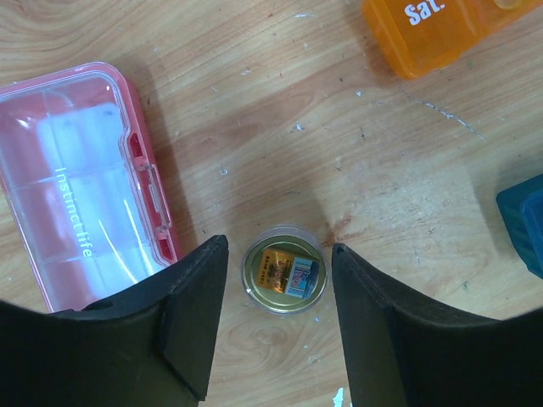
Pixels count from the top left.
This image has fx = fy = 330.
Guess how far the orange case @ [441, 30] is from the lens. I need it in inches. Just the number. 4.5
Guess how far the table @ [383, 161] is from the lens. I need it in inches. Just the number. 5.8
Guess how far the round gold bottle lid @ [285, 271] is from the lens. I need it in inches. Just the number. 5.7
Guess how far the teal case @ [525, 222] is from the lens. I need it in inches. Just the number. 5.0
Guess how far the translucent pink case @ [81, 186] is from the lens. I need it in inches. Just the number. 6.0
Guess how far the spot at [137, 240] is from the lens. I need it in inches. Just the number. 6.2
